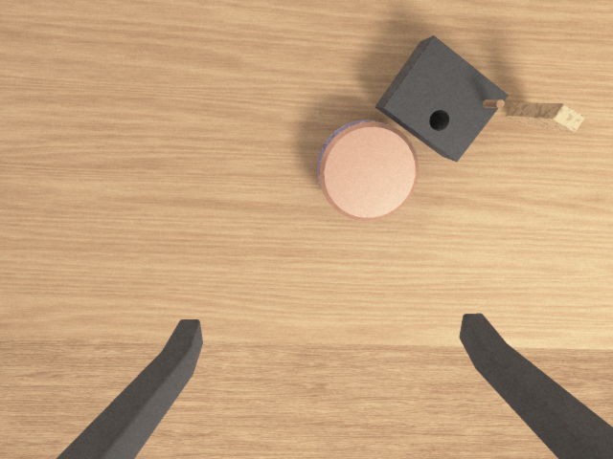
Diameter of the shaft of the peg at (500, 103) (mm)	6 millimeters
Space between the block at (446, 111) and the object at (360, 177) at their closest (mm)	6 millimeters
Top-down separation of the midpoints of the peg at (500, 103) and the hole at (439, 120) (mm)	39 millimeters
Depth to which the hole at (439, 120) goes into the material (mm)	28 millimeters
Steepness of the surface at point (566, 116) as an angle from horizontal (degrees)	0 deg
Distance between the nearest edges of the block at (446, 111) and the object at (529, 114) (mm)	23 millimeters
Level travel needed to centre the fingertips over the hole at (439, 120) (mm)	126 millimeters
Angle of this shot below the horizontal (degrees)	73 deg
